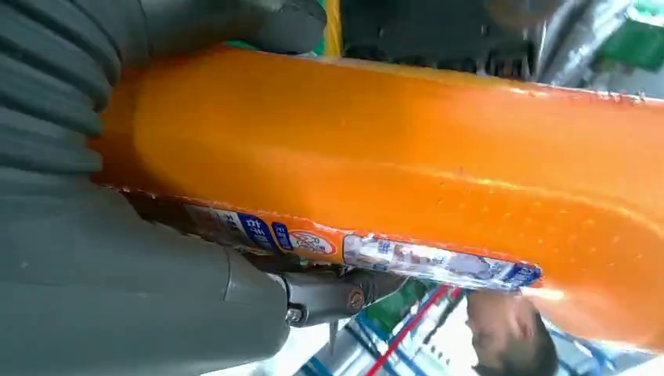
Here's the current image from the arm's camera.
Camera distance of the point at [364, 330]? 1969 millimeters.
